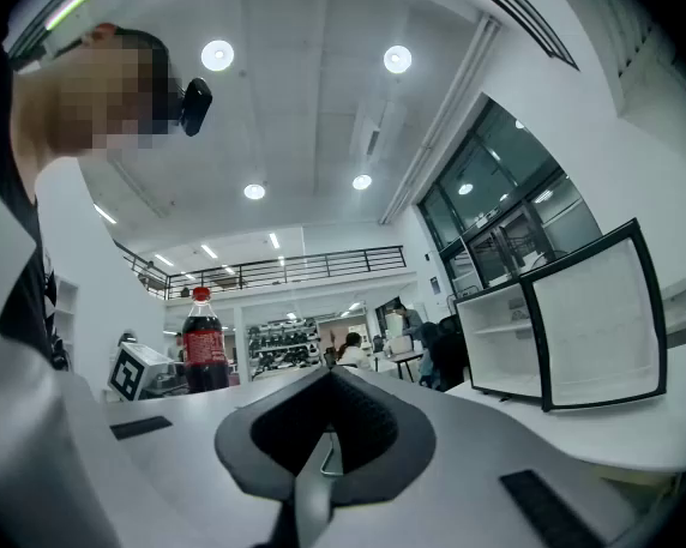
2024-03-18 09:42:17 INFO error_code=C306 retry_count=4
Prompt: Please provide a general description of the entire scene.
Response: The photograph shows a bright indoor space with white walls, ceiling lights and an upper level bordered by a dark railing, viewed through a wide-angle lens above a pale surface. A dark gripper occupies the foreground, with a red-labelled bottle of dark liquid and a patterned cube to the left and a white cabinet with dark edges to the right. A person whose face is pixelated stands at the left edge, and other people are visible in the background.

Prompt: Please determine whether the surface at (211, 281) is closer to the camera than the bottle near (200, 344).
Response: no

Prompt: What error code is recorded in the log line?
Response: The recorded error code is C306.

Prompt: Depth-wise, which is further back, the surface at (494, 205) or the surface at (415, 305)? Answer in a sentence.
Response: The surface at (415, 305) is further away.

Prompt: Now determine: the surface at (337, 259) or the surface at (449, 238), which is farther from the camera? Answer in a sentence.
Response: The surface at (337, 259) sits farther back.

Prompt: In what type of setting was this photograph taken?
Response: A bright indoor workspace

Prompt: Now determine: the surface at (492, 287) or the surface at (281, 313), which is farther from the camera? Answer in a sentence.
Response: I think the surface at (281, 313).

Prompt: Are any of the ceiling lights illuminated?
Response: Yes, several ceiling lights are illuminated.

